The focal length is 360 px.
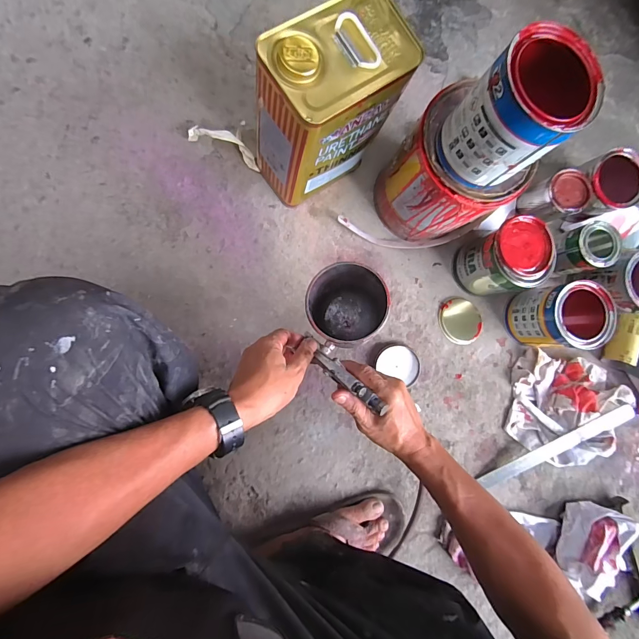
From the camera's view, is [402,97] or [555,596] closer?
[555,596]

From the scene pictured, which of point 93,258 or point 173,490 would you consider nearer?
point 173,490

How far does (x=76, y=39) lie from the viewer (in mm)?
581

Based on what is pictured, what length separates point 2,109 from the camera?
1.933 feet

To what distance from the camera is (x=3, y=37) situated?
1.903 ft

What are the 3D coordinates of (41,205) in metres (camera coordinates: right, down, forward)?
(-0.443, -0.183, 0.596)

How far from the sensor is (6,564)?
222 millimetres

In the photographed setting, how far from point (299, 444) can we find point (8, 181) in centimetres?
62.9

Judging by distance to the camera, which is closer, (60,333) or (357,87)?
(60,333)

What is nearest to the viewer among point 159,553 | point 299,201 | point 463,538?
point 159,553

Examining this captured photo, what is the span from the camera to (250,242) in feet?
1.984

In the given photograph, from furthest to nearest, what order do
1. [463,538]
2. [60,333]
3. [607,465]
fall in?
[607,465], [463,538], [60,333]

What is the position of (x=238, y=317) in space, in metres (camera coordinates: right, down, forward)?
(-0.133, -0.005, 0.606)

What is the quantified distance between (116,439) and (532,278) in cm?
54.5

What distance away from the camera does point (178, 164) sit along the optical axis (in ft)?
1.943

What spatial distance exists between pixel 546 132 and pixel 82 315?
1.336 feet

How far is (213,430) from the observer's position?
32.0 centimetres

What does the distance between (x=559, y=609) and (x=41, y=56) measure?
981 millimetres

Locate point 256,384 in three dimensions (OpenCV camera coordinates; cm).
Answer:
(-6.0, 6.3, 35.8)

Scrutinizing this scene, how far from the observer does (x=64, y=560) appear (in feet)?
0.822

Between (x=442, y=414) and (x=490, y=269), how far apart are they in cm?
26.0

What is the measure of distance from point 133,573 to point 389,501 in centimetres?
43.1

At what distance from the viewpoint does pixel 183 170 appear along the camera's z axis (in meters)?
0.593
